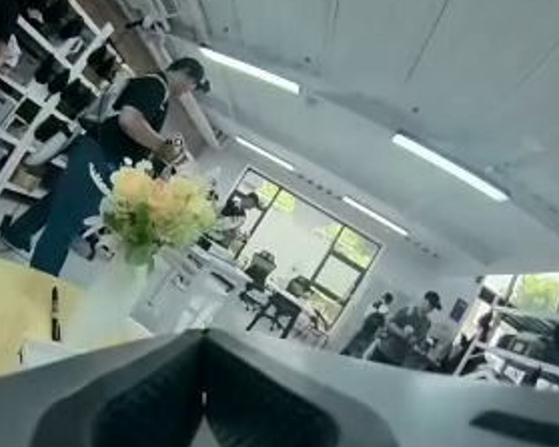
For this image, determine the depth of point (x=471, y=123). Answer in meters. 2.49 meters
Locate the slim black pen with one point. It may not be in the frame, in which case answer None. (x=55, y=313)
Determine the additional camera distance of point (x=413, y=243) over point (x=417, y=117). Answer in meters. 2.52 meters
